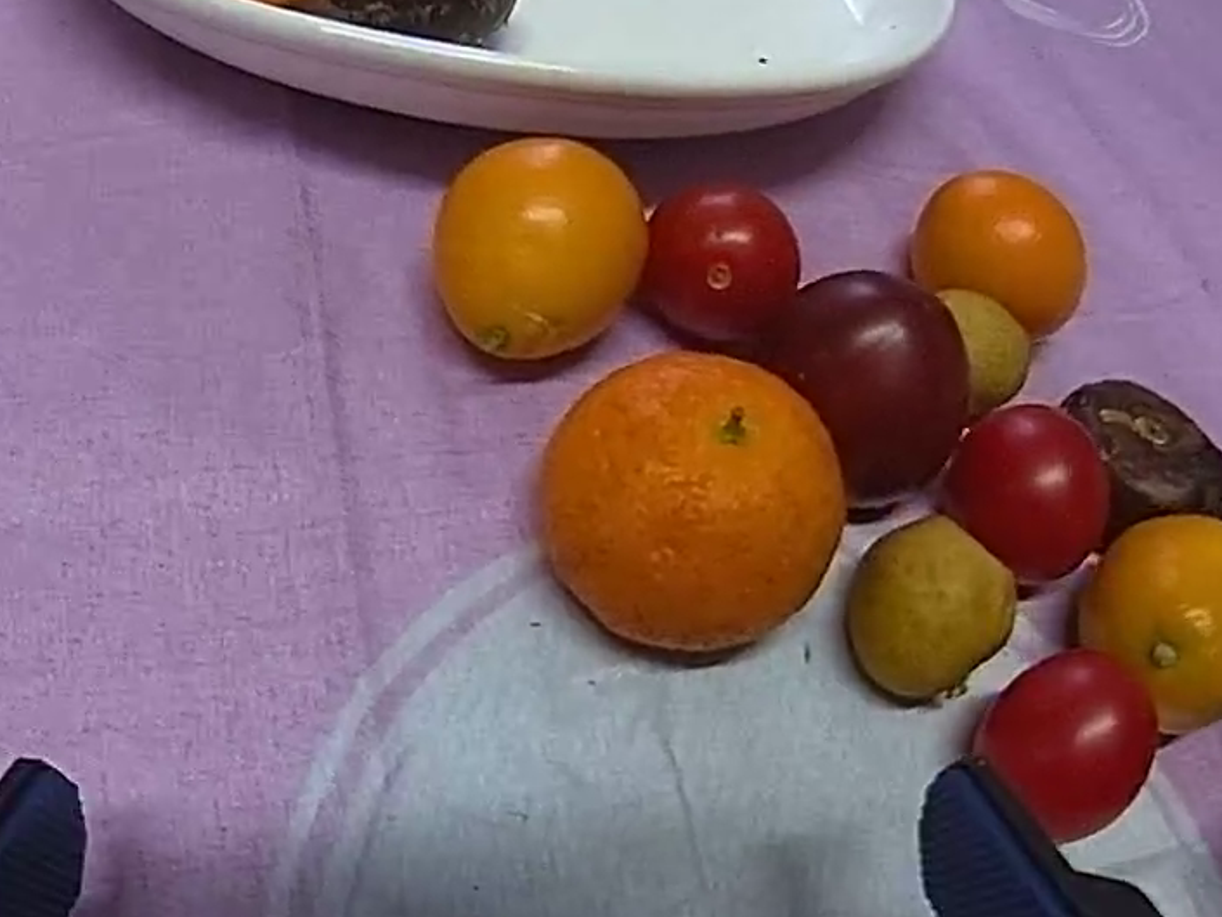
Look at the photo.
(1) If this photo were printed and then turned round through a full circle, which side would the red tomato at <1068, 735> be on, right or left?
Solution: right
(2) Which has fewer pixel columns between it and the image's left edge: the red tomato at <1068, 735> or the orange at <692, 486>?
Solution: the orange
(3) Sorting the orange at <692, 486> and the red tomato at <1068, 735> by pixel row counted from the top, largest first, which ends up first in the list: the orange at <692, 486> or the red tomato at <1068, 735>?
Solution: the red tomato
